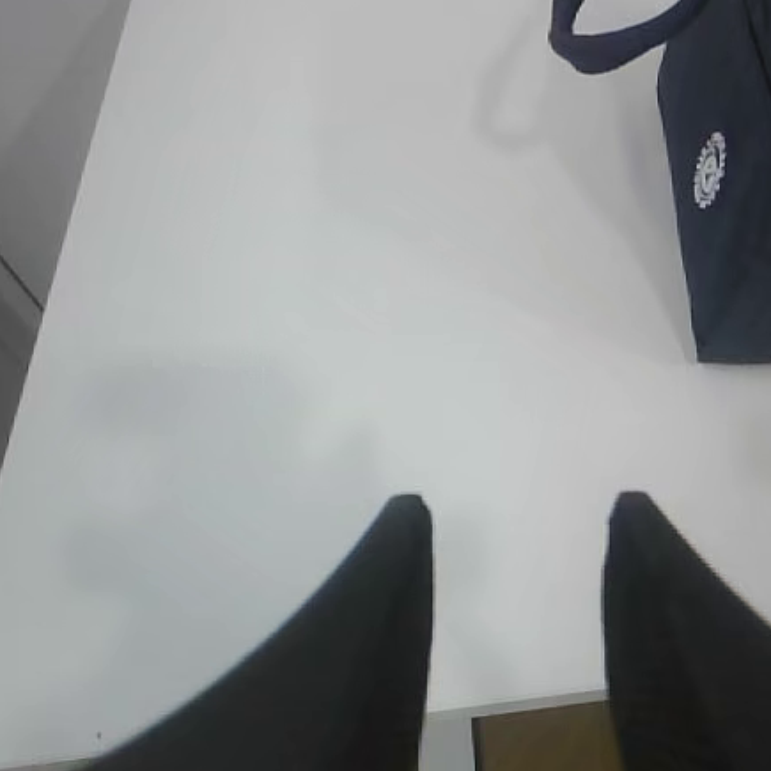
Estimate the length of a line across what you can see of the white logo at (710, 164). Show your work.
Actual span: about 3.4 cm
Endpoints: (704, 208), (715, 131)
Span in the image = sqrt((715 - 704)^2 + (208 - 131)^2) = 78 px
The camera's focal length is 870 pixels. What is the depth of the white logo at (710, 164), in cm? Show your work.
Distance = focal length * actual span / span in the image = 870 * 3.4 / 78 = 37.9 cm
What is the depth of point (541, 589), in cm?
34.8
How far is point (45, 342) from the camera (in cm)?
45.1
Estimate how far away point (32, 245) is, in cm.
85.6
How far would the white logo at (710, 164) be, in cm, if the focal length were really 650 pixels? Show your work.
Distance = focal length * actual span / span in the image = 650 * 3.4 / 78 = 28.3 cm
